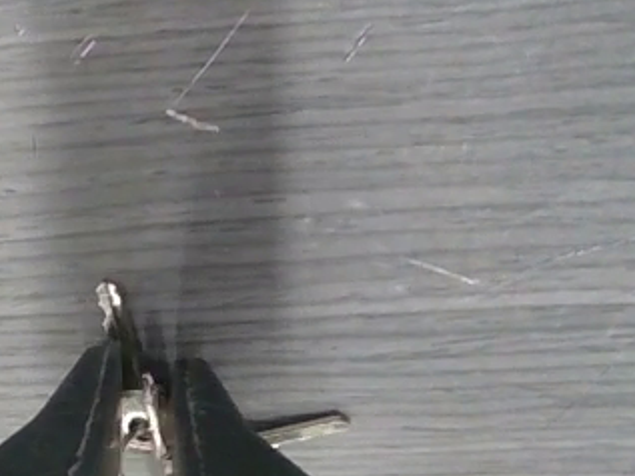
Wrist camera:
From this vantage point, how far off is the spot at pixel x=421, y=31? 12.9cm.
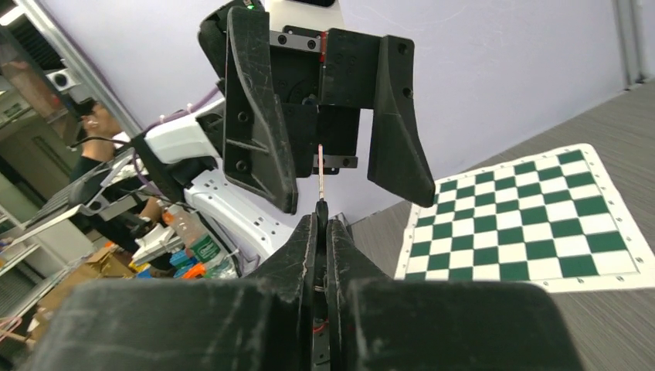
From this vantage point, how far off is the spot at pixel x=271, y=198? 16.5cm.
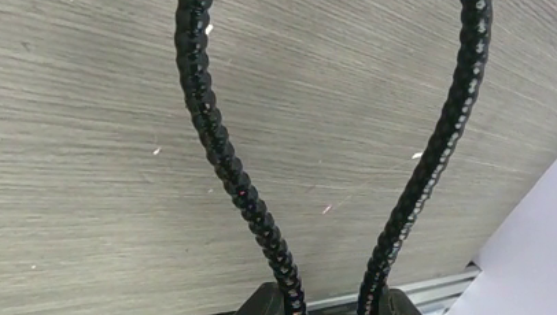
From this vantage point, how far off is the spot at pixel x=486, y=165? 52.9cm.
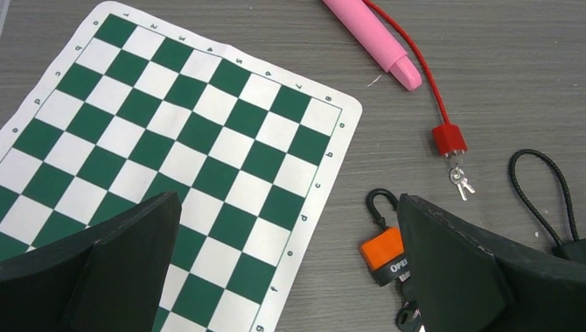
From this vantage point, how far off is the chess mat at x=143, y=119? 40.1cm.
